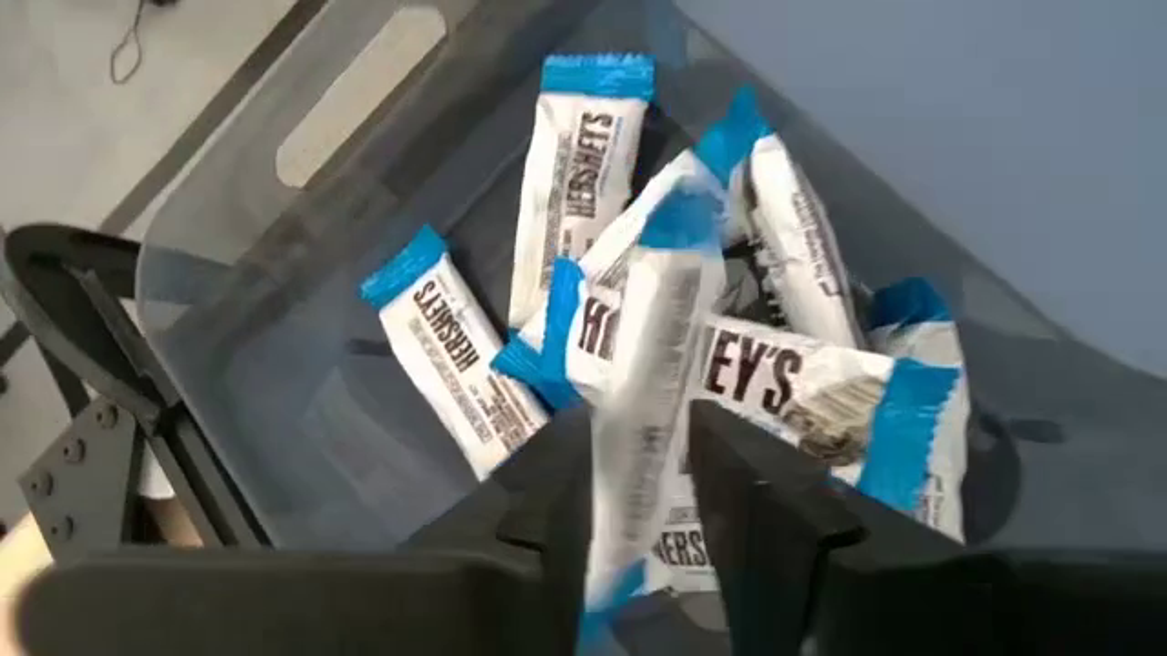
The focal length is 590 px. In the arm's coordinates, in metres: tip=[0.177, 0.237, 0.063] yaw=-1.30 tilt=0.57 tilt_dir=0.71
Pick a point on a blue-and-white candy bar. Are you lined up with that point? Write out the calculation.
Blue-and-white candy bar: at (637, 394)
Where the gripper would land: (656, 436)
Gap right in the image ≈ -0.003 m
Gap up in the image ≈ 0.008 m
Image right, in the arm's axes = (cos(yaw), sin(yaw)) = (cos(-1.30), sin(-1.30)) = (0.267, -0.964)
Image up, in the arm's axes = (-sin(yaw), cos(yaw)) = (0.964, 0.267)
Move = gap right · image right + gap up · image up = -0.003 · (0.267, -0.964) + 0.008 · (0.964, 0.267) = (0.007, 0.005) m
Goal = tip + move = (0.177, 0.237) + (0.007, 0.005) = (0.184, 0.242) m
Length of the move = √(0.007² + 0.005²) = 0.009 m
Lined up (within 0.02 m)? 0.009 < 0.02, so yes
